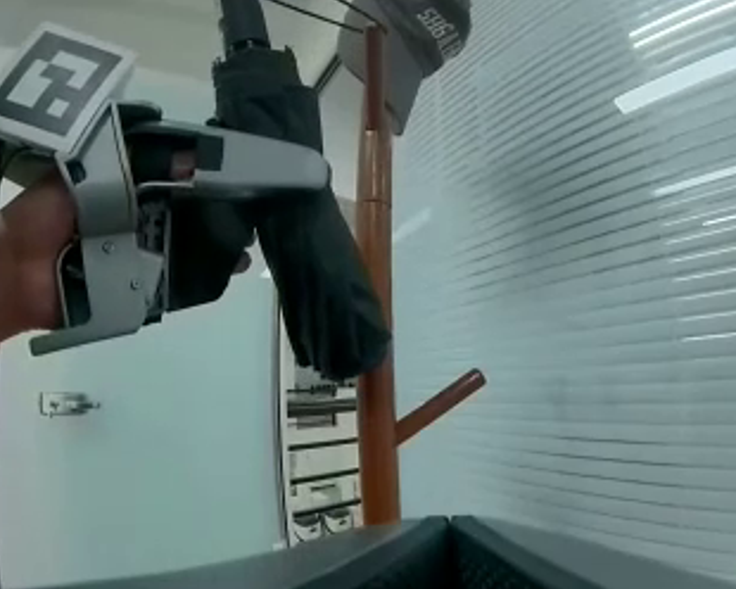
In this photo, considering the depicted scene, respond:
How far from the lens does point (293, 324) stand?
23.6 centimetres

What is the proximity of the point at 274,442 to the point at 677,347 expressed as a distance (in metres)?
1.59

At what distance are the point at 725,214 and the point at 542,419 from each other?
0.35 metres

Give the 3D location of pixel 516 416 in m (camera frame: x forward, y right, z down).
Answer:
(0.474, 0.215, 0.179)

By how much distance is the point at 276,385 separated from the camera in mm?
1627

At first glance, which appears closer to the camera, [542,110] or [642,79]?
[642,79]

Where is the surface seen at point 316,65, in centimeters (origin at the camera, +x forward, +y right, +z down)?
(167.7, -28.1, -112.1)

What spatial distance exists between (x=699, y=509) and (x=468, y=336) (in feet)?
1.37

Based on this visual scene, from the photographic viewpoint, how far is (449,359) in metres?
0.61

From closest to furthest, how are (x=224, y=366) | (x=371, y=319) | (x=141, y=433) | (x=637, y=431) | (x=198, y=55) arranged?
(x=371, y=319)
(x=637, y=431)
(x=141, y=433)
(x=224, y=366)
(x=198, y=55)

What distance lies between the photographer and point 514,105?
56.8 cm

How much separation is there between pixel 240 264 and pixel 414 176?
607 mm

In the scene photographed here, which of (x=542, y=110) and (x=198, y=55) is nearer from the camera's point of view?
(x=542, y=110)

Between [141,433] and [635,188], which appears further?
[141,433]

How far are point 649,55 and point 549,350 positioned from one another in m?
0.45

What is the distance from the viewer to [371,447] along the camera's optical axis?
275 millimetres

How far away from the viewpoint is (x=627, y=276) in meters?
0.37

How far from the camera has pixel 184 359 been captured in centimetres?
145.5

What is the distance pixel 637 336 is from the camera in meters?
0.35

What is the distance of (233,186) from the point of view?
0.19m

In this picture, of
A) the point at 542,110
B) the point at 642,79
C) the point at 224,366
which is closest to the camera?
the point at 642,79

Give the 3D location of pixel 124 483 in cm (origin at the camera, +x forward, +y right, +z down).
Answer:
(120.9, -99.0, 69.2)

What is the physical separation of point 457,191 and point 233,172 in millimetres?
543
